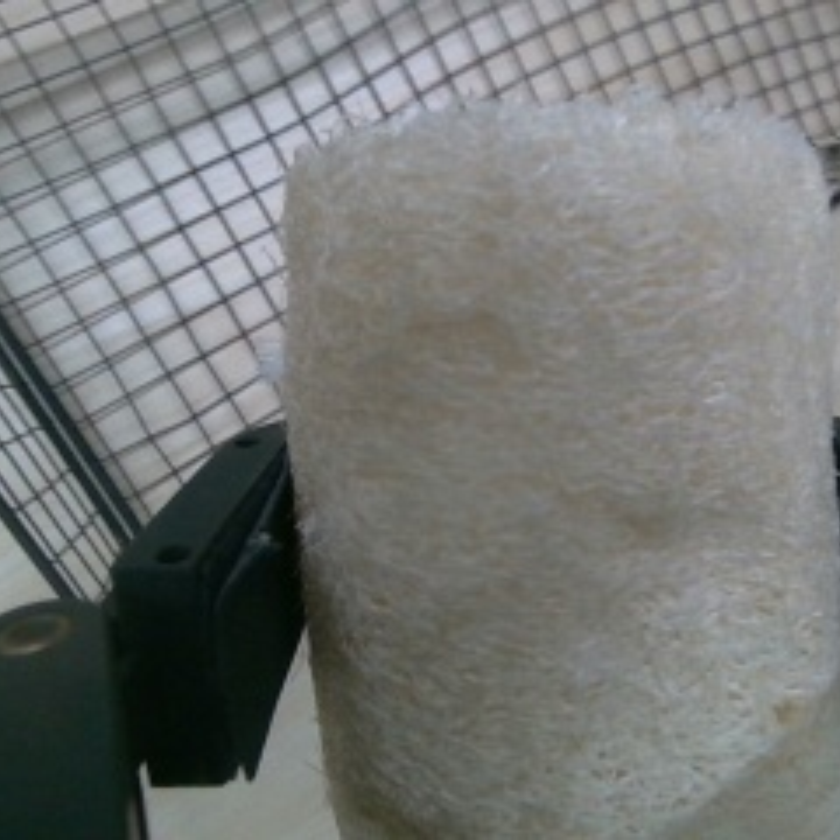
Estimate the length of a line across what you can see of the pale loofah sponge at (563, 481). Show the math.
True size: about 5.3 cm
Endpoints: (300, 505), (830, 457)
Apparent size = sqrt((830 - 300)^2 + (505 - 457)^2) = 532 px
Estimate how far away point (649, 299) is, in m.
0.065
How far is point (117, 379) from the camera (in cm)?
22.9
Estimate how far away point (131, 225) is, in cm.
22.8
